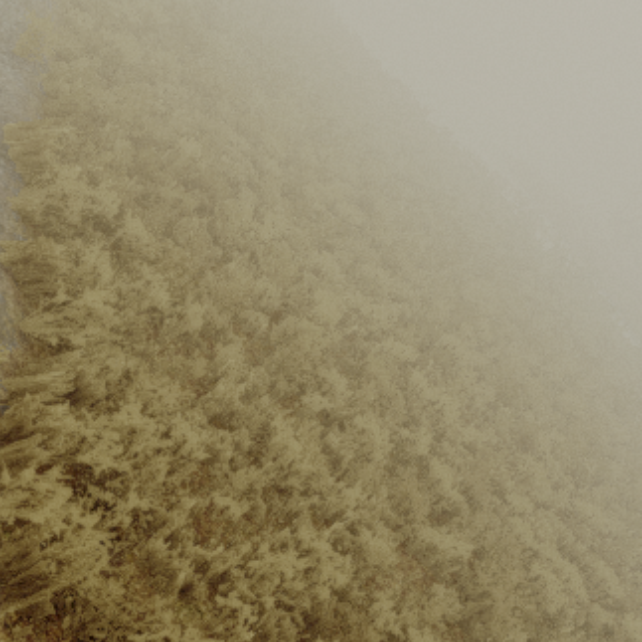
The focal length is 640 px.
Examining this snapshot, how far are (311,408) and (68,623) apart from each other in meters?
3.87

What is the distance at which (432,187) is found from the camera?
20.2 meters

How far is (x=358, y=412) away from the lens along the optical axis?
790 cm

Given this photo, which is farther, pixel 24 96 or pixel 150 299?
pixel 24 96

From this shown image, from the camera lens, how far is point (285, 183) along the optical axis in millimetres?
11945

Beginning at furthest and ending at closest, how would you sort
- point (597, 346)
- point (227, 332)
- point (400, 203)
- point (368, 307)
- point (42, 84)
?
point (597, 346) → point (400, 203) → point (368, 307) → point (42, 84) → point (227, 332)

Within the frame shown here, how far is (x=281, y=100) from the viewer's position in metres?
14.8

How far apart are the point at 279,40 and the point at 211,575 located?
19.0 metres

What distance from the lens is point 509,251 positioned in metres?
21.8

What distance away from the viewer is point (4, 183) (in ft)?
20.7

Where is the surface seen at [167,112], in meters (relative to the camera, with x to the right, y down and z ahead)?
(-2.48, -3.45, 10.91)

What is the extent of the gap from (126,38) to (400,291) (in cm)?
613

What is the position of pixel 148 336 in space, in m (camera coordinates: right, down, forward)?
(-1.80, 0.18, 6.90)

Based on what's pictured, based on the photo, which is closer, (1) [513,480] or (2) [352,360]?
(2) [352,360]

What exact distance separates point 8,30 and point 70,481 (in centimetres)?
625

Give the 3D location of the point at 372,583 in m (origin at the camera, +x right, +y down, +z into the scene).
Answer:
(0.56, 2.71, 6.44)

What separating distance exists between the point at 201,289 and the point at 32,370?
262 cm

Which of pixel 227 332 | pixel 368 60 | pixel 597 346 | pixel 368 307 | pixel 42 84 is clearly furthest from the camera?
pixel 368 60

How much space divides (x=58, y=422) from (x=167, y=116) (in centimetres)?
691

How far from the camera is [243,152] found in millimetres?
11963

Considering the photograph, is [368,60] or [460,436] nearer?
[460,436]

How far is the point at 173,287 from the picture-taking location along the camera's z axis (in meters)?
7.10
